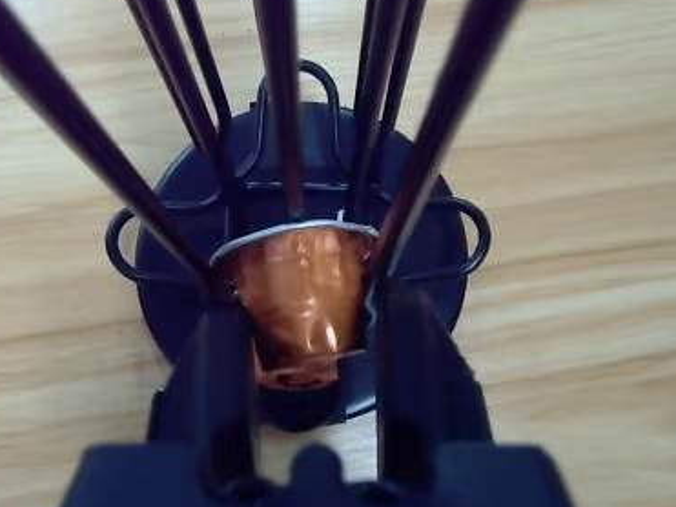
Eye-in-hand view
Q: How far away from the viewer does the spot at 57,289 sit?
A: 14 inches B: 3 inches C: 7 inches
A: C
Q: What is the depth value of the spot at 277,192?
A: 3 inches B: 7 inches
A: B
Q: ok so the spot at 516,199 and the shiny copper capsule at pixel 301,296, which one is further away from the camera in this shot
A: the spot at 516,199 B: the shiny copper capsule at pixel 301,296
A: A
Q: distance camera the spot at 627,219
A: 4 inches B: 8 inches
A: B
Q: is the spot at 491,168 behind the spot at 321,325 depth-wise
A: Yes B: No
A: A
Q: What is the Euclidean distance between the spot at 644,486 and the shiny copper capsule at pixel 301,296?
A: 10 inches B: 6 inches
A: B
Q: What depth does the camera see the spot at 644,486 at?
A: 11 inches B: 3 inches C: 4 inches D: 7 inches
A: D
Q: Estimate, in the real 3D scene, the distance from the spot at 57,289 to the spot at 516,199.
A: 2 inches B: 4 inches C: 11 inches D: 6 inches
A: D
